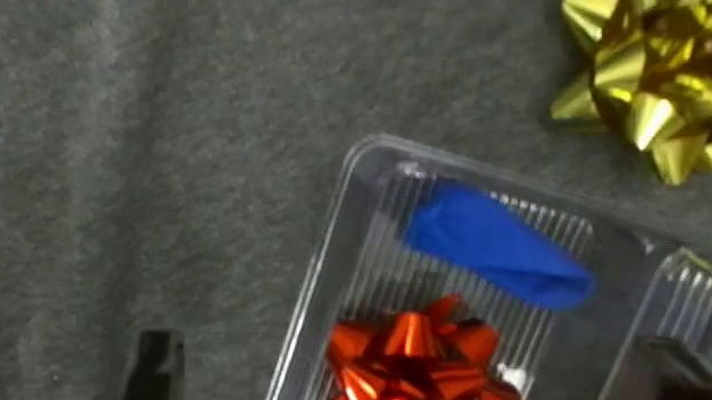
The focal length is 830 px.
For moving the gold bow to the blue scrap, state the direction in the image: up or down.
down
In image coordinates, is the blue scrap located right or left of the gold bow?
left
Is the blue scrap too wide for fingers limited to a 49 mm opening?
Nope
